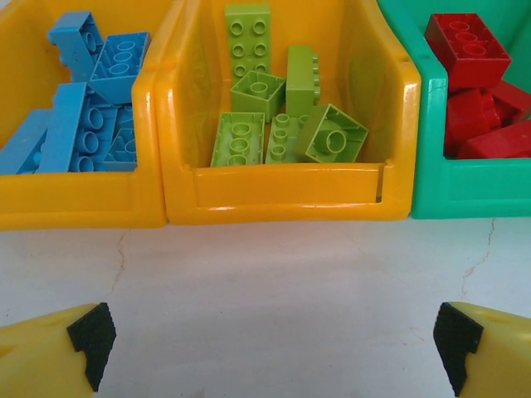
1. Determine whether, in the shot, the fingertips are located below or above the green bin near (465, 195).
below
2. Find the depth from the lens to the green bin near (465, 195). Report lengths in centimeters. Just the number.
15.3
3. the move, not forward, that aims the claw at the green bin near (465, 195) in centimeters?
right by 9.2, up by 0.7
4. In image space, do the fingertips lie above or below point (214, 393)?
above
